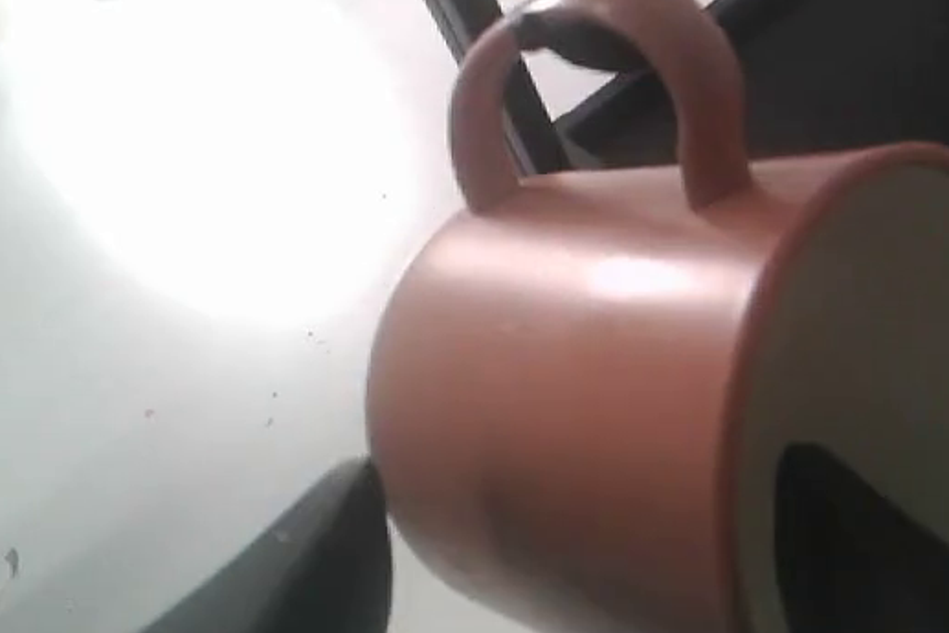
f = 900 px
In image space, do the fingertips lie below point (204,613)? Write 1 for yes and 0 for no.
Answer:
0
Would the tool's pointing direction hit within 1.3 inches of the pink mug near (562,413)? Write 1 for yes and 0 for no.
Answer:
1
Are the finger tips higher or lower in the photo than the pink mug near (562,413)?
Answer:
lower
